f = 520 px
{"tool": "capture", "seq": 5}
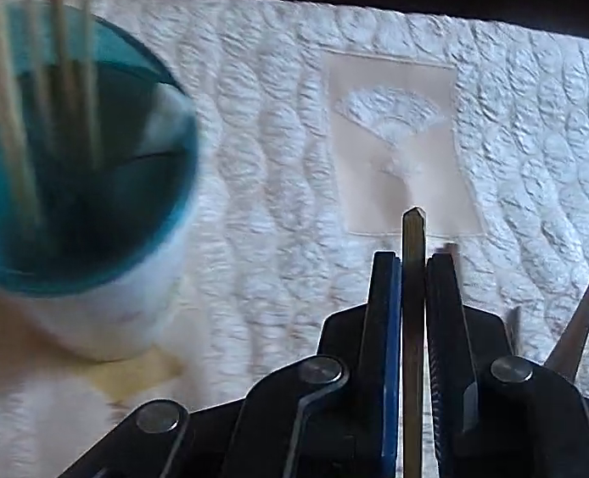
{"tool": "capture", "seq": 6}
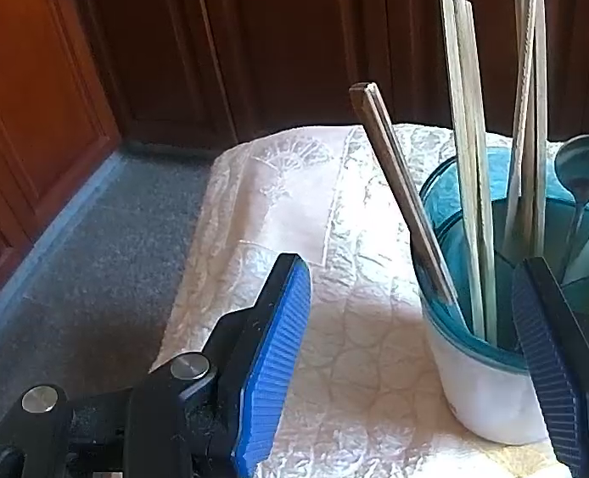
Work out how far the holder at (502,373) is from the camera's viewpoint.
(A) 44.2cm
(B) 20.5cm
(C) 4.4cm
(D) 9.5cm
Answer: (B) 20.5cm
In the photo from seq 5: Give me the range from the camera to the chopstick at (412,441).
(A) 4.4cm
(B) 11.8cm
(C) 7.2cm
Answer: (B) 11.8cm
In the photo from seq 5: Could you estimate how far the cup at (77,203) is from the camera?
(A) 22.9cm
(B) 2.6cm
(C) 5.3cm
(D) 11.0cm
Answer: (A) 22.9cm
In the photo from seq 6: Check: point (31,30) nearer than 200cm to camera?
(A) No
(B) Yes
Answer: (B) Yes
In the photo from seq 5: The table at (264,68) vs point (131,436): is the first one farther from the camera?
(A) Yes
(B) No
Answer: (A) Yes
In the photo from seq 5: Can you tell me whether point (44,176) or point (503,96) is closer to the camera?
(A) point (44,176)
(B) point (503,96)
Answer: (A) point (44,176)
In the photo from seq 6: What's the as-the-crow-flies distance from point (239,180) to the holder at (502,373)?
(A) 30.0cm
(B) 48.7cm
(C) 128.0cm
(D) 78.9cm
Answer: (A) 30.0cm
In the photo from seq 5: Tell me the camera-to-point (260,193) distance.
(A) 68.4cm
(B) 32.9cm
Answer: (B) 32.9cm
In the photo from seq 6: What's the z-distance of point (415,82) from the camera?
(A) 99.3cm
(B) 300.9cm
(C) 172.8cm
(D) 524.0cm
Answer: (A) 99.3cm
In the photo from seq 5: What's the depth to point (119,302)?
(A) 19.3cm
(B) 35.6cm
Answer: (A) 19.3cm
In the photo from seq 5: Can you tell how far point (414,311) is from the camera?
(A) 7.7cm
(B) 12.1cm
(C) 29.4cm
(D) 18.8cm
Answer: (B) 12.1cm
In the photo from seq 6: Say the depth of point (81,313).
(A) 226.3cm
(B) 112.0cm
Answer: (B) 112.0cm
